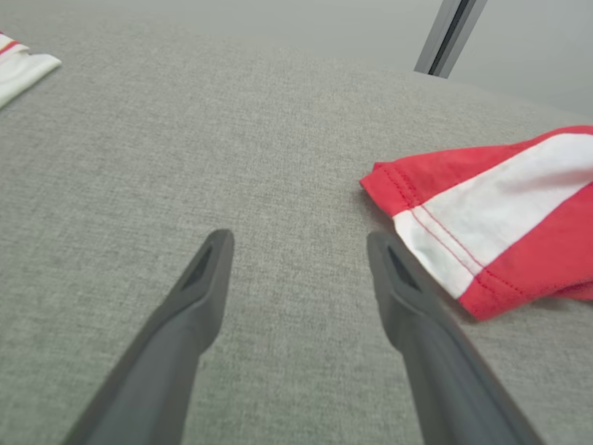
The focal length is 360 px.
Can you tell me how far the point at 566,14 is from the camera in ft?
1.886

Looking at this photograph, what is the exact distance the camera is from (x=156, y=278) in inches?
5.37

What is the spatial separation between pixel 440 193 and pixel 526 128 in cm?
18.3

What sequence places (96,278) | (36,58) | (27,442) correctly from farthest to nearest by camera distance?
(36,58)
(96,278)
(27,442)

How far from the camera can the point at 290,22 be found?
24.26 inches

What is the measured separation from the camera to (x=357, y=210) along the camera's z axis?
0.578ft

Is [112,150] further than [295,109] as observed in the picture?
No

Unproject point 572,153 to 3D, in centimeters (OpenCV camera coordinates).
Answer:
(11.9, -3.0, 14.8)

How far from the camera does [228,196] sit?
0.169 metres

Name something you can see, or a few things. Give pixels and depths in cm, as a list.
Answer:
- shorts (540, 212): 14.7 cm

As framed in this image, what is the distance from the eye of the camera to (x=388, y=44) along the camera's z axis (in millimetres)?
632

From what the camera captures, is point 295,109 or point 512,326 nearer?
point 512,326

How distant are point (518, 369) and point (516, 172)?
0.079m

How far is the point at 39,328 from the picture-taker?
4.68 inches

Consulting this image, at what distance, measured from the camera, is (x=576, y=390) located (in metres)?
0.133

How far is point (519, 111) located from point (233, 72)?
24.6cm

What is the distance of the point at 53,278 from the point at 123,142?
3.15 inches

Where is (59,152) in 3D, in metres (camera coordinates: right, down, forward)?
(-0.111, -0.033, 0.172)
